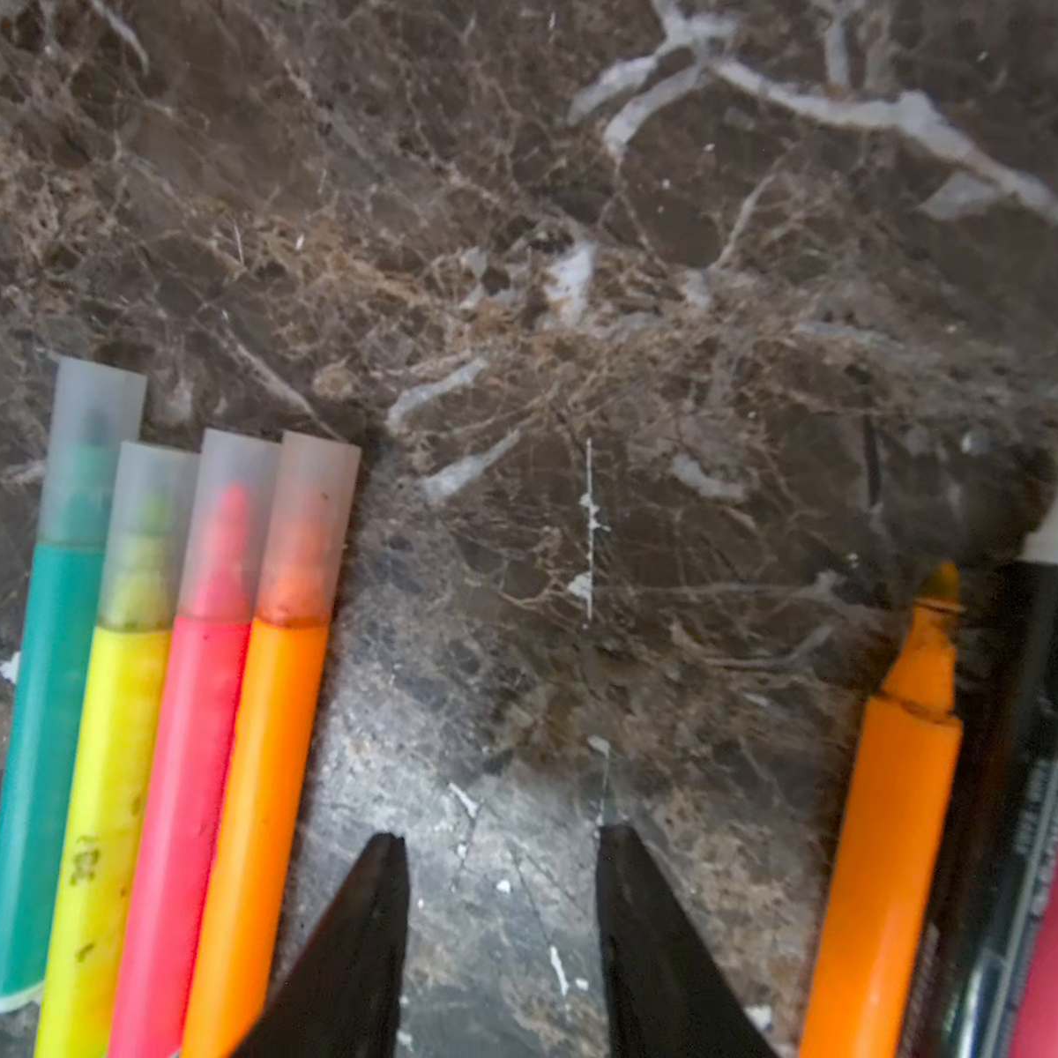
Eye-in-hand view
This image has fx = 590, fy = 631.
How far is the orange pen at 912,729 to the frosted translucent plastic pen cap at 318,465?
1: 0.531 m
2: 0.056 m
3: 0.119 m
4: 0.252 m
Answer:
3
What's the depth of the orange pen at 912,729 in this frame?
1: 0.208 m
2: 0.107 m
3: 0.404 m
4: 0.055 m
Answer:
2
Before I do anything, I need to know how wide the frosted translucent plastic pen cap at 318,465 is. In metres, please.
Answer:
0.015 m.
Quick one: depth of the frosted translucent plastic pen cap at 318,465?
1: 0.115 m
2: 0.020 m
3: 0.064 m
4: 0.036 m
Answer:
1
